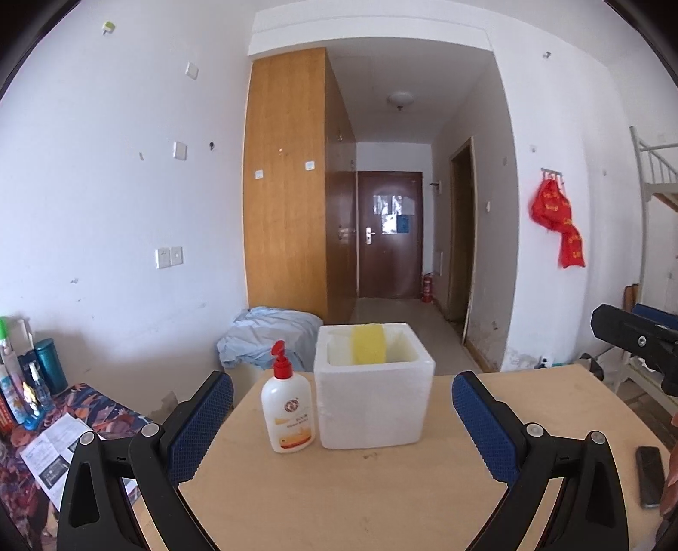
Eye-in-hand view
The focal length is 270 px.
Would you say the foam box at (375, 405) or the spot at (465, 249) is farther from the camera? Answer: The spot at (465, 249) is the farther one.
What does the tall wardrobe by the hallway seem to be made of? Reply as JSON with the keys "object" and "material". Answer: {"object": "wardrobe", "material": "wood"}
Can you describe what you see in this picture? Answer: Your gripper's jaws reach over a light wooden table holding a pump bottle with a red top and a white box with a yellow item in it, in a white-walled room with a hallway leading to a brown door.
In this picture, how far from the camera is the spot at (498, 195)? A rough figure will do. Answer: 5 ft or so.
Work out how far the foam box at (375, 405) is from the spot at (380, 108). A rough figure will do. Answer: Looks like 10 ft.
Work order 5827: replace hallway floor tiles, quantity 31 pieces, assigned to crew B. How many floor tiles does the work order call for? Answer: 31 pieces
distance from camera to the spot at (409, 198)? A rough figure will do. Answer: Close to 13 ft.
